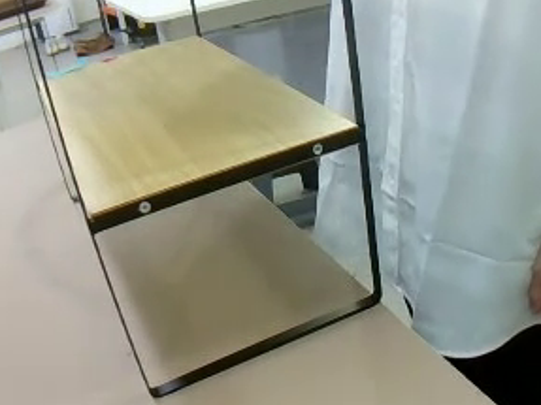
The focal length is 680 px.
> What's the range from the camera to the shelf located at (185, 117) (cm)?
56.3 cm
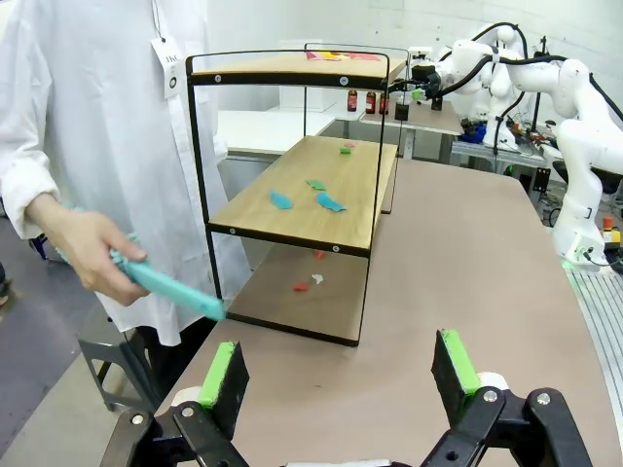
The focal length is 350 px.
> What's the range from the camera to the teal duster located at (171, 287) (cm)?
38.7 cm
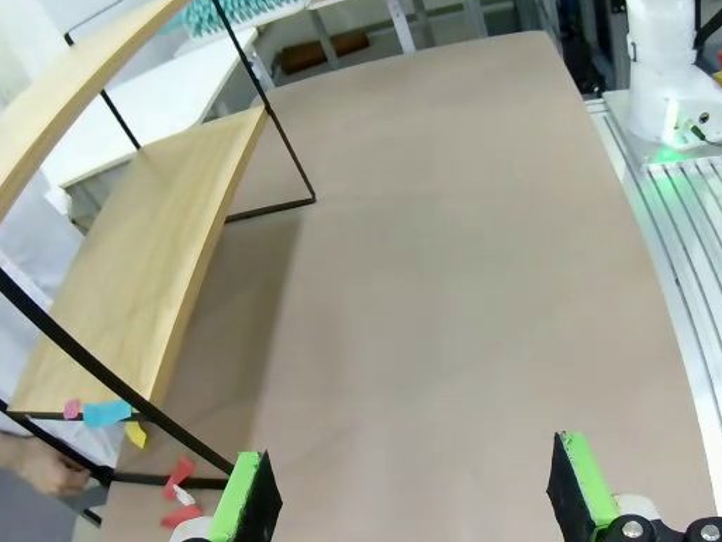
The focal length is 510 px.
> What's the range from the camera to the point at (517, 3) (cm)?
224.8 cm
